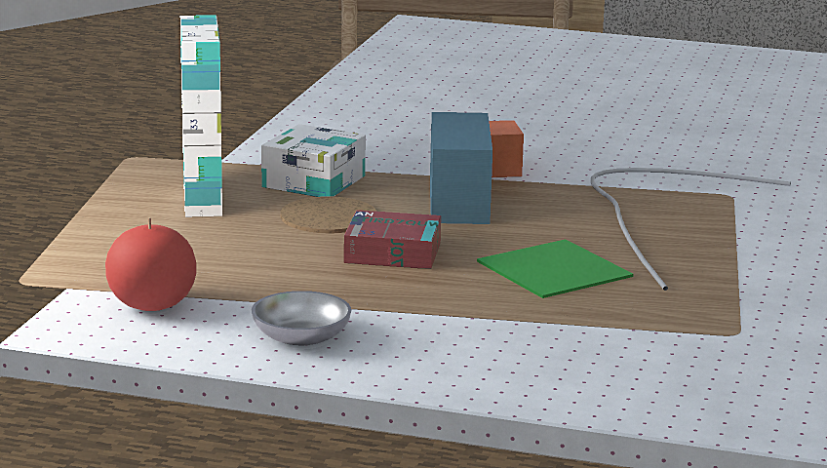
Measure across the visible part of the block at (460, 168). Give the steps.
Real size ≈ 6.0 cm
Endpoints: (430, 168), (492, 168)
Apparent size = 492 - 430 = 62 px
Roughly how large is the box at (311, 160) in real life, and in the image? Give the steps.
Real size ≈ 11.3 cm
Endpoints: (261, 153), (364, 169)
Apparent size = √((364 - 261)² + (169 - 153)²) = 104 px
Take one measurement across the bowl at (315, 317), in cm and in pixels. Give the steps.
Real size ≈ 8.1 cm
Endpoints: (253, 317), (349, 317)
Apparent size = 349 - 253 = 96 px
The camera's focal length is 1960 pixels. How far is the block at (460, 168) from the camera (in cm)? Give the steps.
Depth = focal length · real size / apparent size = 1960 · 6.0 / 62 = 189.7 cm
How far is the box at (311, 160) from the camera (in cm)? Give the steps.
Depth = focal length · real size / apparent size = 1960 · 11.3 / 104 = 213.0 cm
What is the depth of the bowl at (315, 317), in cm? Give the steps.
Depth = focal length · real size / apparent size = 1960 · 8.1 / 96 = 165.4 cm
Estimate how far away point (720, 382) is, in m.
1.603
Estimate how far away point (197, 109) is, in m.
1.902
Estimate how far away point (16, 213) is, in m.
4.100
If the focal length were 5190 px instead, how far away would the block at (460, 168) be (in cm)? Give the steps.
Depth = focal length · real size / apparent size = 5190 · 6.0 / 62 = 502.3 cm
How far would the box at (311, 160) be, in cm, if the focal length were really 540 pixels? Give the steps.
Depth = focal length · real size / apparent size = 540 · 11.3 / 104 = 58.7 cm
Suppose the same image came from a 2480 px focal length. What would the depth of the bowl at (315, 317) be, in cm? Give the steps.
Depth = focal length · real size / apparent size = 2480 · 8.1 / 96 = 209.2 cm
